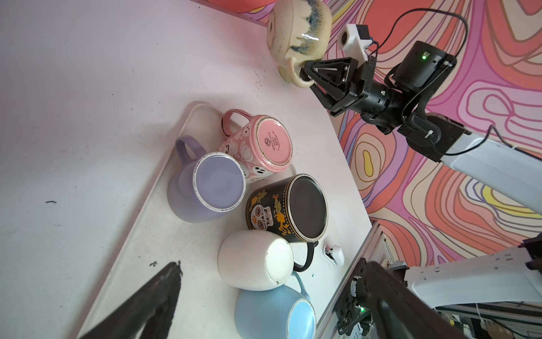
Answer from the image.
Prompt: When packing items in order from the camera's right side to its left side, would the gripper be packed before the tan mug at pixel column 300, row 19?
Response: no

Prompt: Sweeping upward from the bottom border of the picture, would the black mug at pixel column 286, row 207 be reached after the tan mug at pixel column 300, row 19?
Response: no

